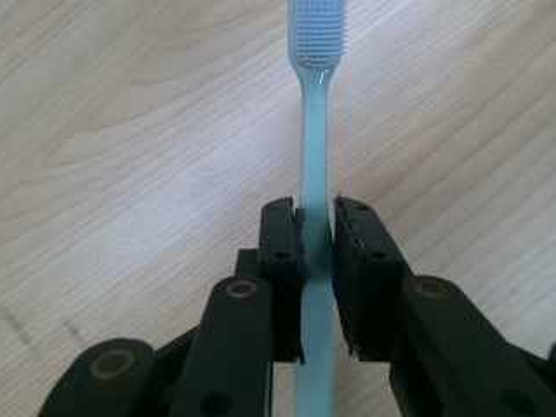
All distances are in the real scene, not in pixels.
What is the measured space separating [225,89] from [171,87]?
0.075 feet

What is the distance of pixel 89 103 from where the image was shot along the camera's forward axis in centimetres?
16.0

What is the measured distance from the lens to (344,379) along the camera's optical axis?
0.163 m

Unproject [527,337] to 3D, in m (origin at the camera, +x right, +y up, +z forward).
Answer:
(0.105, -0.055, 0.158)

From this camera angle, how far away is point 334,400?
0.164 meters

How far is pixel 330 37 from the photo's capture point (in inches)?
3.53

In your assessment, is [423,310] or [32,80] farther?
[32,80]

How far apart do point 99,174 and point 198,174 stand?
4.3 centimetres

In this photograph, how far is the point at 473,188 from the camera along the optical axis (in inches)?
6.10

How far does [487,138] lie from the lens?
0.503 feet

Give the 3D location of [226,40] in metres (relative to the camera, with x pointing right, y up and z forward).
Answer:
(-0.021, 0.069, 0.155)

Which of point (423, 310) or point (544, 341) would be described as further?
point (544, 341)

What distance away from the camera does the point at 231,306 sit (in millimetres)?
67

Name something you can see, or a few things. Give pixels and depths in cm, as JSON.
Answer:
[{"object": "pale teal toothbrush", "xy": [317, 131], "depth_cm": 9.4}]

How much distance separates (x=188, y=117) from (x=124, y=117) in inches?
1.09

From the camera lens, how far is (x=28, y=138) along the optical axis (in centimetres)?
16.2

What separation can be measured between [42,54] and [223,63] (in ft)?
0.256

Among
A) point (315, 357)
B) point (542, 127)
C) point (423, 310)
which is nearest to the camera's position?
point (423, 310)
